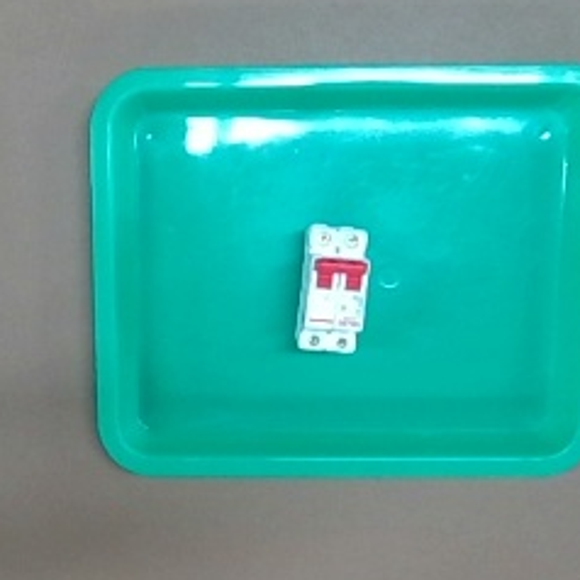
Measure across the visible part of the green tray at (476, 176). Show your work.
True span ≈ 25.9 cm
Edges: (355, 69), (355, 473)
Span in pixels = 473 - 69 = 404 px
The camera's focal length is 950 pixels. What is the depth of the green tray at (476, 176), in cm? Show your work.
Distance = focal length × true span / span in pixels = 950 × 25.9 / 404 = 60.9 cm
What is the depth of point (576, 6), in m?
0.592
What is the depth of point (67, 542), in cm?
67.6
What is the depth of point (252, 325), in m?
0.642
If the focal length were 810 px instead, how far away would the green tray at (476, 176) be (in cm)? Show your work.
Distance = focal length × true span / span in pixels = 810 × 25.9 / 404 = 51.9 cm
